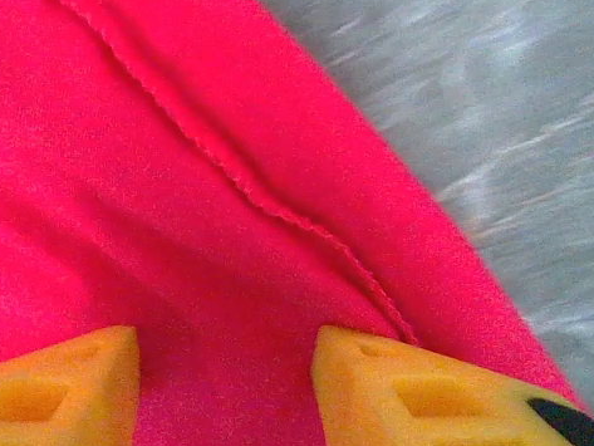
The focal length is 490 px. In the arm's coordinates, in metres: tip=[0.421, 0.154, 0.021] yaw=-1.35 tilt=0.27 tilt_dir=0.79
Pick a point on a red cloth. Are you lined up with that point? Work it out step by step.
Red cloth: at (78, 138)
Spot straight below the gripper: (229, 347)
Gap right in the image: about -0.026 m
Gap up in the image: about 0.041 m
Image right, in the arm's axes = (cos(yaw), sin(yaw)) = (cos(-1.35), sin(-1.35)) = (0.219, -0.976)
Image up, in the arm's axes = (-sin(yaw), cos(yaw)) = (0.976, 0.219)
Move = gap right * image right + gap up * image up = -0.026 * (0.219, -0.976) + 0.041 * (0.976, 0.219) = (0.034, 0.034) m
Goal = tip + move = (0.421, 0.154) + (0.034, 0.034) = (0.455, 0.188) m
Distance to move = sqrt(0.034^2 + 0.034^2) = 0.048 m
Lined up (within 0.02 m)? 0.048 >= 0.02, so no
